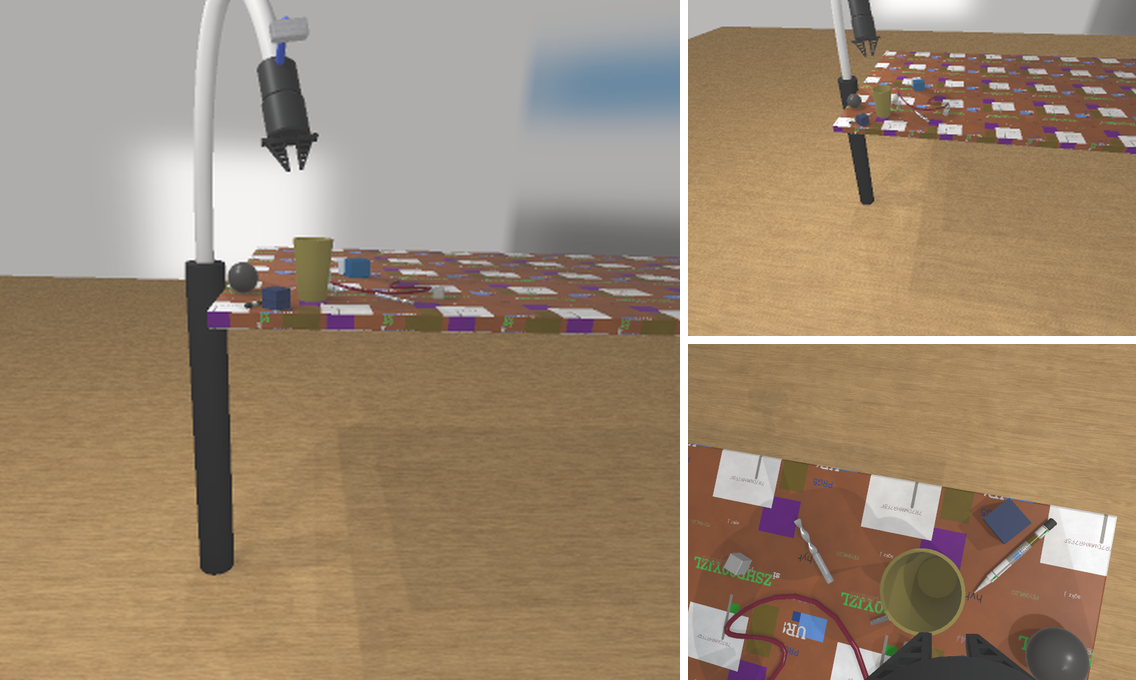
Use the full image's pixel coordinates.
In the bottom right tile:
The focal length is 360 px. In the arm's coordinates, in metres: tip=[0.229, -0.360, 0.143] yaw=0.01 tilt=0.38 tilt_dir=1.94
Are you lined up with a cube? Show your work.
Cube: at (1006, 521)
Where the gripper would land: (961, 599)
Offset right in the picture ≈ 0.041 m
Offset up in the picture ≈ 0.066 m
Picture right, in the arm's axes = (cos(yaw), sin(yaw)) = (cos(0.01), sin(0.01)) = (1.000, 0.010)
Picture up, in the arm's axes = (-sin(yaw), cos(yaw)) = (-0.010, 1.000)
Move = offset right × picture right + offset up × picture up = 0.041 × (1.000, 0.010) + 0.066 × (-0.010, 1.000) = (0.040, 0.066) m
New position = tip + move = (0.229, -0.360) + (0.040, 0.066) = (0.269, -0.294) m
Distance to move = √(0.040² + 0.066²) = 0.077 m
Lined up (within 0.02 m)? 0.077 ≥ 0.02, so no
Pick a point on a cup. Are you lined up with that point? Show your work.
Cup: at (922, 592)
Where the gripper would land: (961, 599)
Offset right in the picture ≈ -0.047 m
Offset up in the picture ≈ -0.012 m
Picture right, in the arm's axes = (cos(yaw), sin(yaw)) = (cos(0.01), sin(0.01)) = (1.000, 0.010)
Picture up, in the arm's axes = (-sin(yaw), cos(yaw)) = (-0.010, 1.000)
Move = offset right × picture right + offset up × picture up = -0.047 × (1.000, 0.010) + (-0.012) × (-0.010, 1.000) = (-0.047, -0.012) m
New position = tip + move = (0.229, -0.360) + (-0.047, -0.012) = (0.182, -0.372) m
Distance to move = √((-0.047)² + (-0.012)²) = 0.049 m
Lined up (within 0.02 m)? 0.049 ≥ 0.02, so no
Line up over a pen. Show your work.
Pen: at (1018, 552)
Where the gripper would land: (961, 599)
Offset right in the picture ≈ 0.053 m
Offset up in the picture ≈ 0.034 m
Picture right, in the arm's axes = (cos(yaw), sin(yaw)) = (cos(0.01), sin(0.01)) = (1.000, 0.010)
Picture up, in the arm's axes = (-sin(yaw), cos(yaw)) = (-0.010, 1.000)
Move = offset right × picture right + offset up × picture up = 0.053 × (1.000, 0.010) + 0.034 × (-0.010, 1.000) = (0.053, 0.035) m
New position = tip + move = (0.229, -0.360) + (0.053, 0.035) = (0.282, -0.325) m
Distance to move = √(0.053² + 0.035²) = 0.064 m
Lined up already (within 0.02 m)? 0.064 ≥ 0.02, so no
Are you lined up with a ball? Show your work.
Ball: at (1057, 656)
Where the gripper would land: (961, 599)
Offset right in the picture ≈ 0.082 m
Offset up in the picture ≈ -0.054 m
Picture right, in the arm's axes = (cos(yaw), sin(yaw)) = (cos(0.01), sin(0.01)) = (1.000, 0.010)
Picture up, in the arm's axes = (-sin(yaw), cos(yaw)) = (-0.010, 1.000)
Move = offset right × picture right + offset up × picture up = 0.082 × (1.000, 0.010) + (-0.054) × (-0.010, 1.000) = (0.083, -0.053) m
New position = tip + move = (0.229, -0.360) + (0.083, -0.053) = (0.312, -0.413) m
Distance to move = √(0.083² + (-0.053)²) = 0.098 m
Lined up (within 0.02 m)? 0.098 ≥ 0.02, so no
